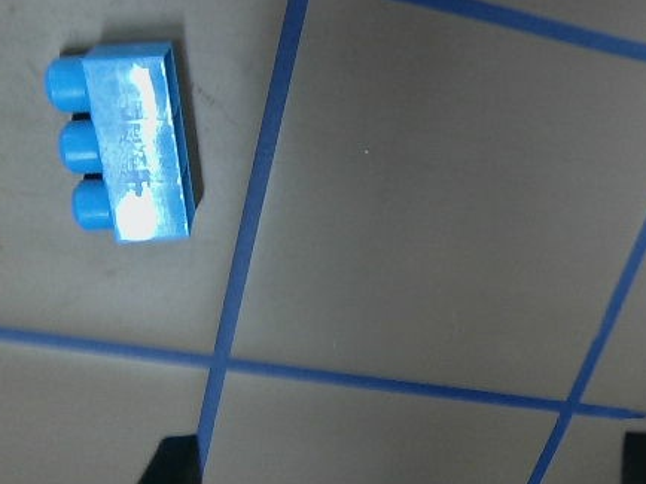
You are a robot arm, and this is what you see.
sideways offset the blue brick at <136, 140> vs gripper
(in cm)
That's 12.1 cm to the left.
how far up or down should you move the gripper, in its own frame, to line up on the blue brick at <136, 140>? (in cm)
It's 6.2 cm up.
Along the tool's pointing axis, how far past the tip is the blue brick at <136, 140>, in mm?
Estimated 175 mm.
